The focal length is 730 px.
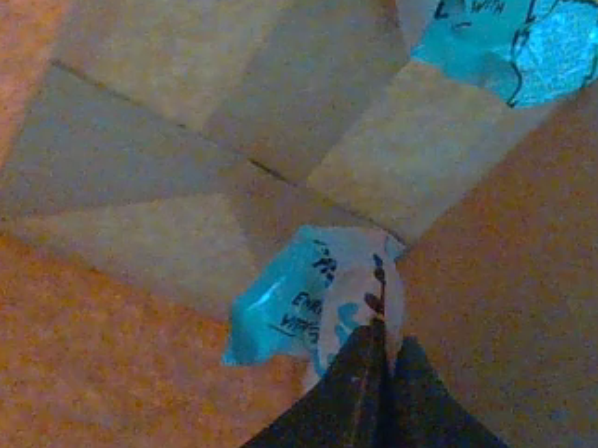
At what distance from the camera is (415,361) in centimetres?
12.0

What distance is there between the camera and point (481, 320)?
7.74 inches

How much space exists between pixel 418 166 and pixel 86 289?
0.349 feet

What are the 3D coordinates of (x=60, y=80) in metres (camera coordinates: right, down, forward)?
(-0.058, -0.035, 0.191)

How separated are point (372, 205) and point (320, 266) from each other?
6.7 cm

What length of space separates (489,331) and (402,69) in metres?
0.074

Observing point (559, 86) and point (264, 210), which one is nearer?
point (559, 86)

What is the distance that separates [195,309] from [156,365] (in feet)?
0.089

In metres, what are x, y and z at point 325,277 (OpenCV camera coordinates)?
(0.006, 0.012, 0.161)

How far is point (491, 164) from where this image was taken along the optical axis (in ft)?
0.644

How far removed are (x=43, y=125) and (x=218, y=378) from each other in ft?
0.299

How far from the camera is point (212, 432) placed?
0.223 metres

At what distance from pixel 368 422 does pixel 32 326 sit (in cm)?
14.4

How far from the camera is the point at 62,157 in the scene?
8.33 inches

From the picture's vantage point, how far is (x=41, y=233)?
0.748 ft

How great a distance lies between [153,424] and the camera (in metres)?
0.215

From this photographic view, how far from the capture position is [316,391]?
107 millimetres

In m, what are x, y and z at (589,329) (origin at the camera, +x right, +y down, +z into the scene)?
(0.071, 0.026, 0.170)

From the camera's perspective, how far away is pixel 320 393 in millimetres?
106

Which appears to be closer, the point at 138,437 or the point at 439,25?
the point at 439,25
